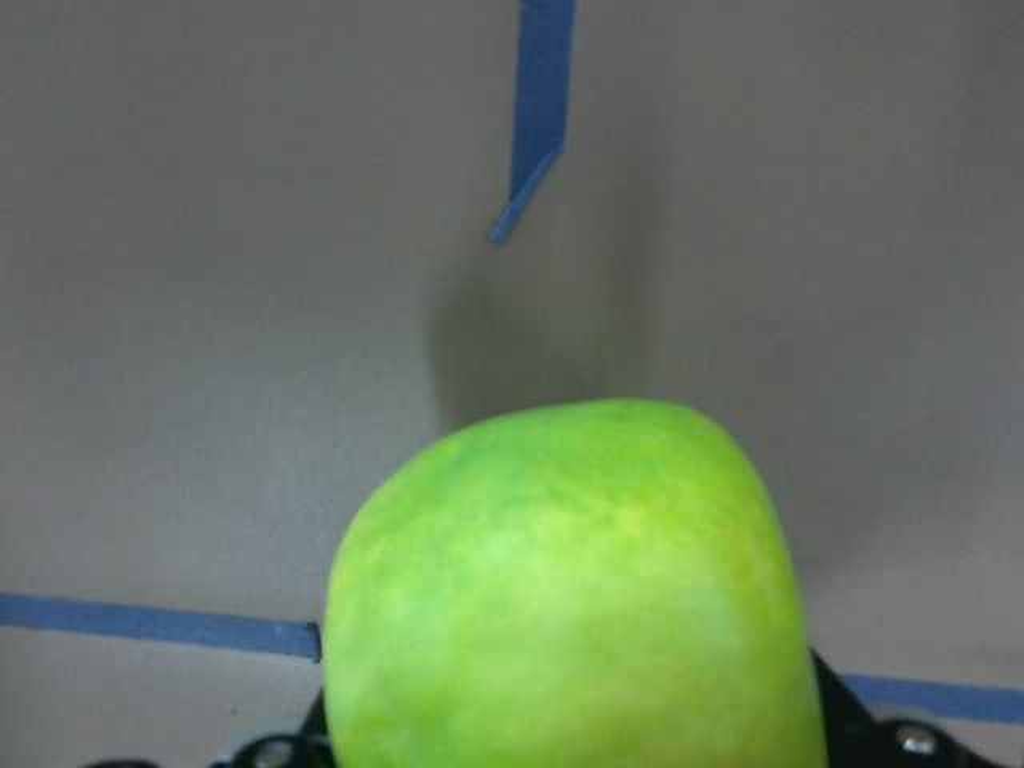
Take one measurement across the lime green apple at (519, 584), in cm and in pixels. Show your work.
True size ≈ 7.7 cm
Edge pixels: (330, 584), (794, 584)
Size in the image = 794 - 330 = 464 px
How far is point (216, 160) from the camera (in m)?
0.149
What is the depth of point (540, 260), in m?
0.149
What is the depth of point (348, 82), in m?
0.142
